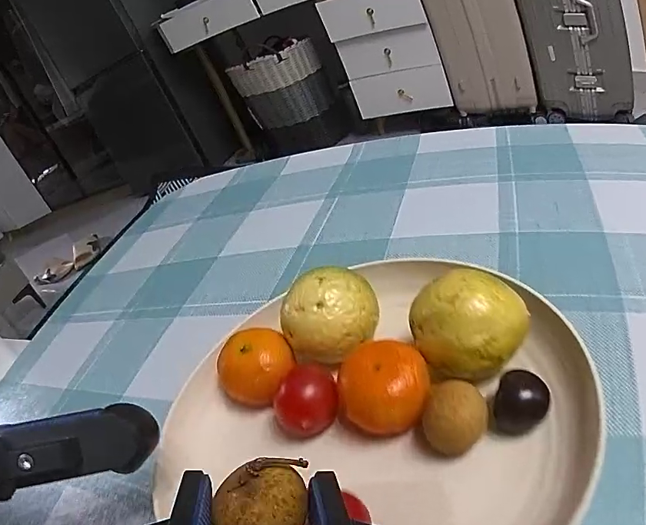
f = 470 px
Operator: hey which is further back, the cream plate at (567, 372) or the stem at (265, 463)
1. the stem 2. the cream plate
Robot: 2.
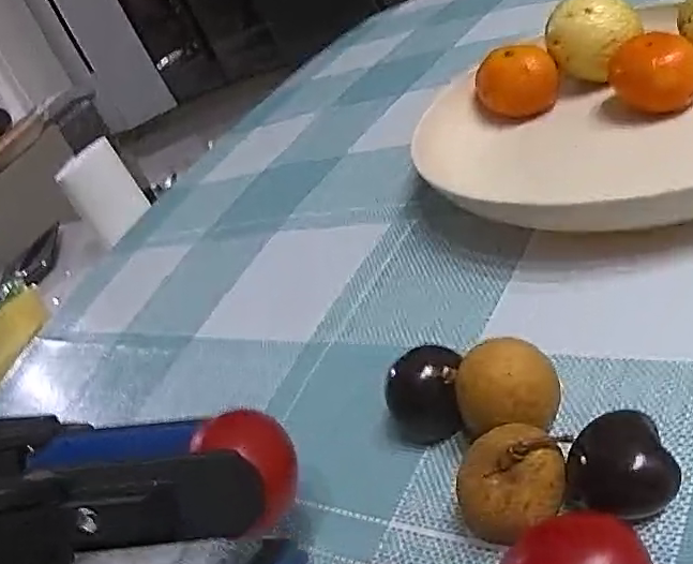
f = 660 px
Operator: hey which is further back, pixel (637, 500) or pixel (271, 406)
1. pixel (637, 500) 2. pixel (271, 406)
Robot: 2.
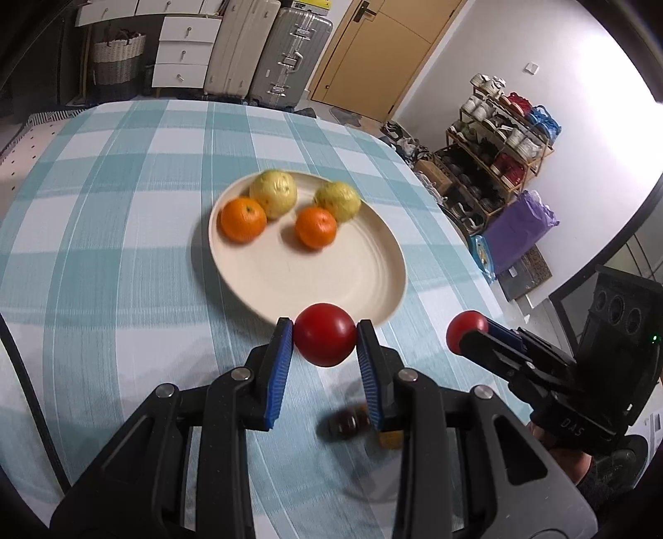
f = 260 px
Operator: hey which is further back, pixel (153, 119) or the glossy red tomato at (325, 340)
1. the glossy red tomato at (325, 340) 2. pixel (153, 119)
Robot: 2.
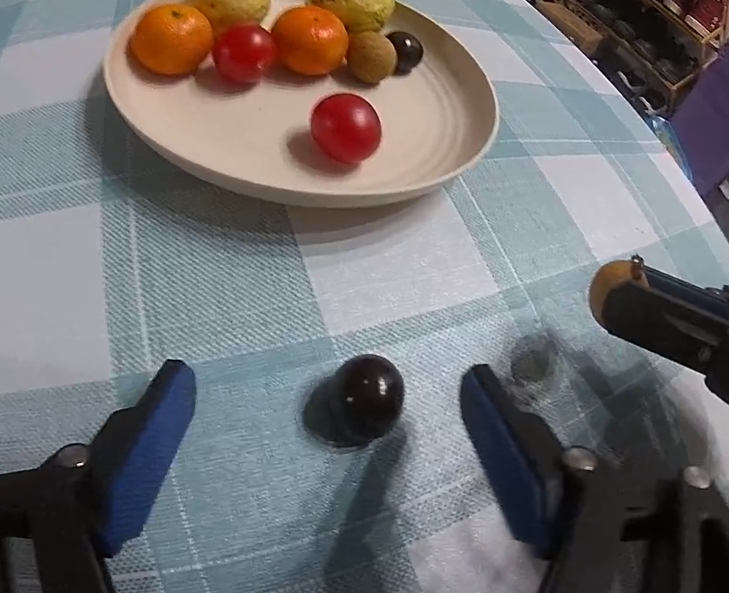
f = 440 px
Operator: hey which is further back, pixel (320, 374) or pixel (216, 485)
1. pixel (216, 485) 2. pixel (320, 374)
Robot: 2.
